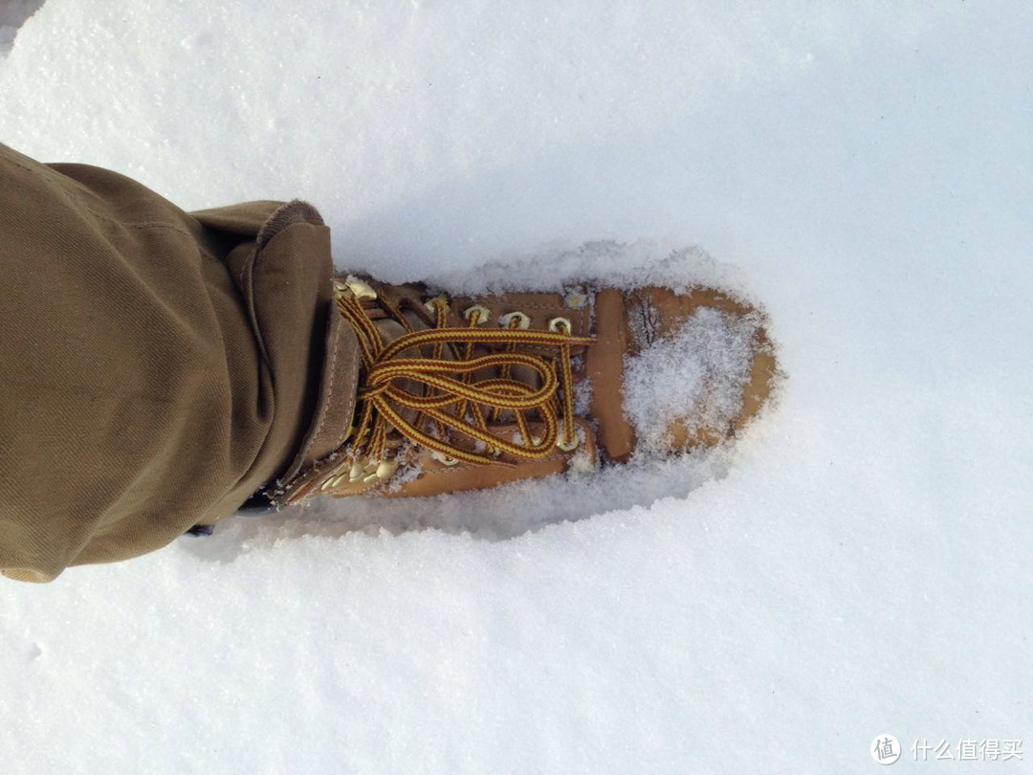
the brown leather boot located at (533,385) z distance from camera	494 millimetres
line length the brown leather boot located at (533,385) to the spot at pixel (758,543)	147 millimetres
the spot at pixel (758,543) camera depth	525 millimetres
